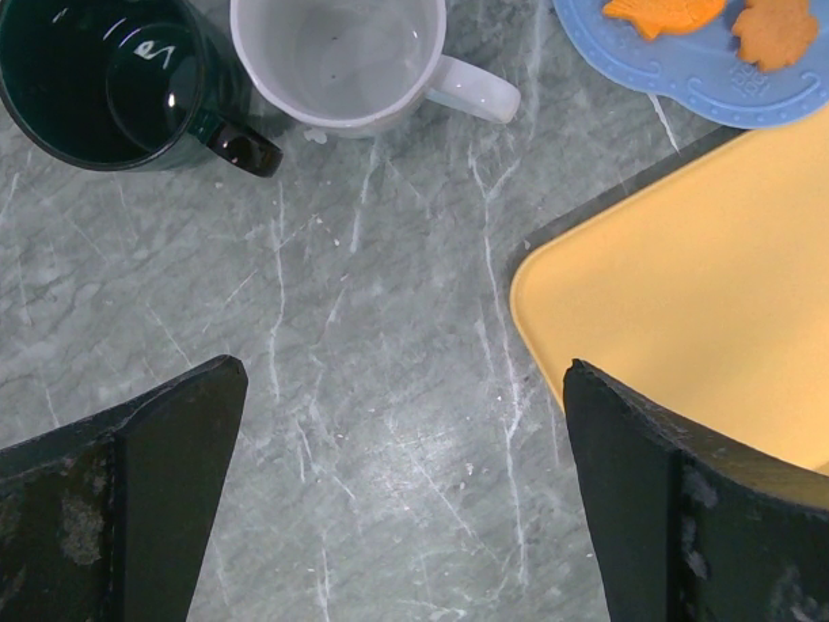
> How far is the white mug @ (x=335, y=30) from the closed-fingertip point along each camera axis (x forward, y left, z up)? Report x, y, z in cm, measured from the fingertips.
(16.6, 4.2, 16.3)
